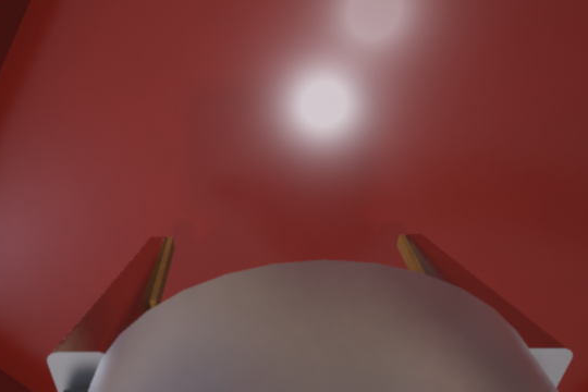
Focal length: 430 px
Along the hand's up/down axis, how far is the point at [452, 39] from the gripper's pointing line? Say it as you would aloud.
Answer:
Up fifty-four millimetres.
Which one is less far from the gripper tips: the point at [190, 122] or the point at [556, 89]?
Answer:
The point at [190, 122].
In the wrist camera, up or down from the end effector centerline, how far is the tray at pixel [245, 160]? Say it as you would aloud.
Answer:
Up eleven millimetres.
